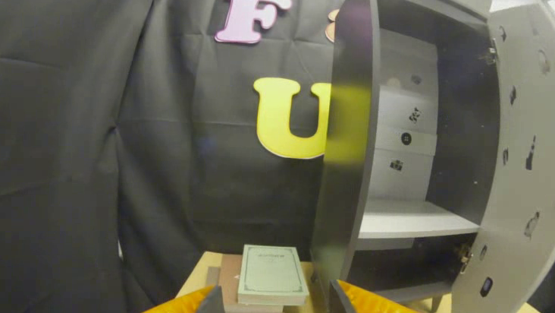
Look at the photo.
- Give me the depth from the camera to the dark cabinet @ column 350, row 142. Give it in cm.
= 50.4
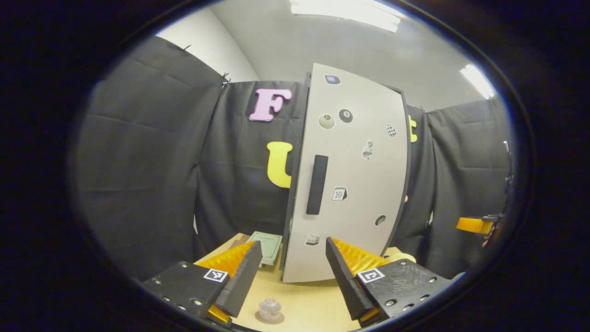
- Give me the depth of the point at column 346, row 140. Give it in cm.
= 41.8
